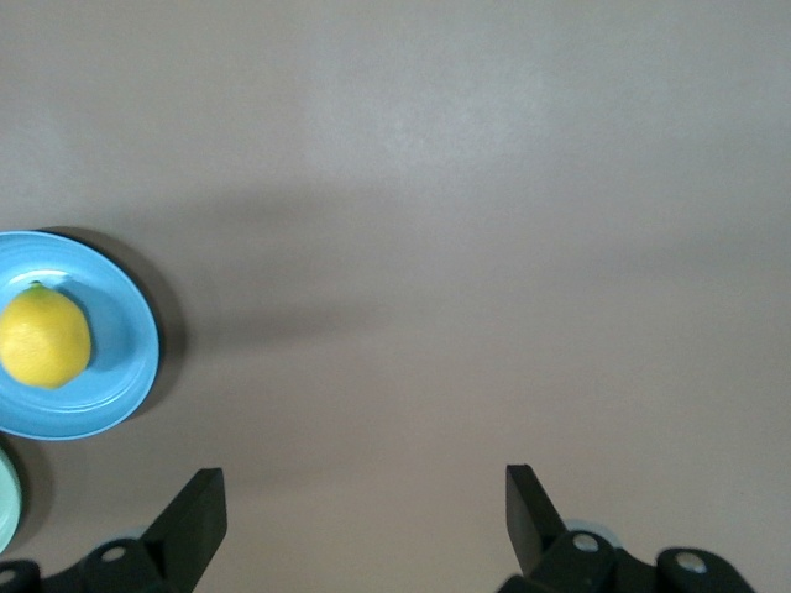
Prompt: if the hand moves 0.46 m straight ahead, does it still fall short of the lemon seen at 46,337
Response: no

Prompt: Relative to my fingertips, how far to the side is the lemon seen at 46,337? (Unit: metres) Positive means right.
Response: -0.274

